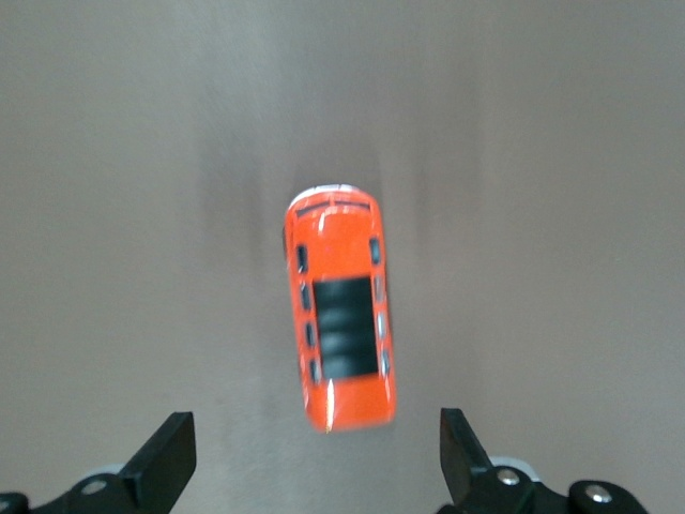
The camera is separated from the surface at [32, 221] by 21.0 cm.
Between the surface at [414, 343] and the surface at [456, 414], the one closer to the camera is the surface at [456, 414].
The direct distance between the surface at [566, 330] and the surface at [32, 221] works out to 30.0 cm.
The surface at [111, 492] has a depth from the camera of 10.1 cm.
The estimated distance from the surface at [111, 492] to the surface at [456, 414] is 10.4 cm.
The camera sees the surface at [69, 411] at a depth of 22.1 cm.
